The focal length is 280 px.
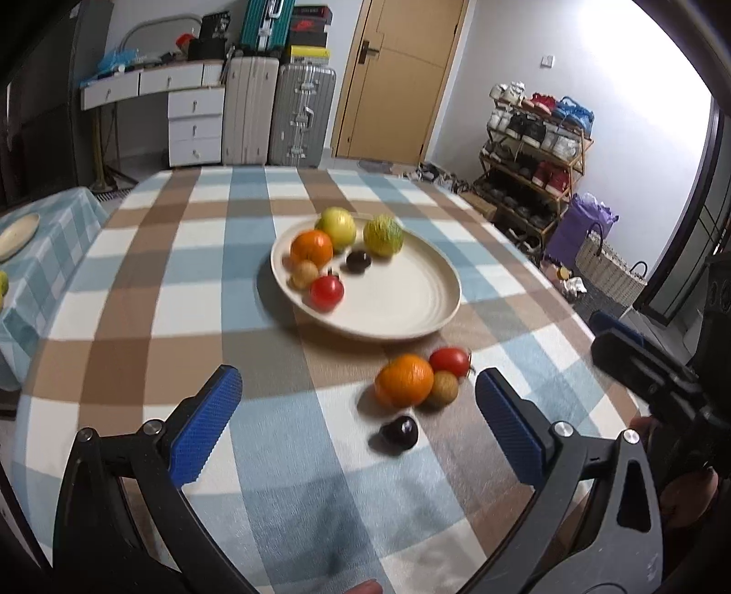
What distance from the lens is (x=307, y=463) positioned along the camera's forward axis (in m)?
0.151

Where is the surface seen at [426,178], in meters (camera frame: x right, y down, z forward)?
(0.586, -0.911, 2.215)

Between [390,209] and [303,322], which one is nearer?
[303,322]

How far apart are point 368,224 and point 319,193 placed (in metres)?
0.179

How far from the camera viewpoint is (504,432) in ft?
0.257

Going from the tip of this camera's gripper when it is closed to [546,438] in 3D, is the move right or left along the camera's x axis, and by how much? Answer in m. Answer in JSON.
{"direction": "right", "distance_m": 0.055}

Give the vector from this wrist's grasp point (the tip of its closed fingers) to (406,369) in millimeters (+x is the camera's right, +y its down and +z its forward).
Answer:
(32, 21, 49)

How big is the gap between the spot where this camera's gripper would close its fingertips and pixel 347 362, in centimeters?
9.4

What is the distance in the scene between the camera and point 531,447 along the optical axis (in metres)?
0.061

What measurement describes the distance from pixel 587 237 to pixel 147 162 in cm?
279.0

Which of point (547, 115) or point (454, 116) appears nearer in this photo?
point (547, 115)

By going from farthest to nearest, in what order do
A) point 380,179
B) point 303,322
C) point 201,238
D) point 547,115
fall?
point 547,115
point 380,179
point 201,238
point 303,322

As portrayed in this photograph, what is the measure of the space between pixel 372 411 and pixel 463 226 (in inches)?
15.82

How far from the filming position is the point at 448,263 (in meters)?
0.315

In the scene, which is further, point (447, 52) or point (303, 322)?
point (447, 52)

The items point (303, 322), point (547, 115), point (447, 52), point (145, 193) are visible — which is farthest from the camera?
point (447, 52)

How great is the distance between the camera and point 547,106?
1.130 m

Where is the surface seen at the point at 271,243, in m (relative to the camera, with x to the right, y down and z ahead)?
(-0.103, -0.050, 0.323)

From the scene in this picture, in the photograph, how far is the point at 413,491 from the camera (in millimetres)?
147

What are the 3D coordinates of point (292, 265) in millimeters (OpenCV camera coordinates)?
(-68, -21, 287)

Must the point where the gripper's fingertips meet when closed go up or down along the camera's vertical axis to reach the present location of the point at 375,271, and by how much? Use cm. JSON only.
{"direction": "up", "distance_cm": 5.1}

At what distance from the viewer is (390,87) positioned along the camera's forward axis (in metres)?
2.024

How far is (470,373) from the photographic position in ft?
0.767

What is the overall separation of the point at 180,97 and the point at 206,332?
1705mm

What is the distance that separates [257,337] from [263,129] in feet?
5.525

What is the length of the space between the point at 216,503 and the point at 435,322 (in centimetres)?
23.5

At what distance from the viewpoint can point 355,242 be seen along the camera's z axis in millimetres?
349
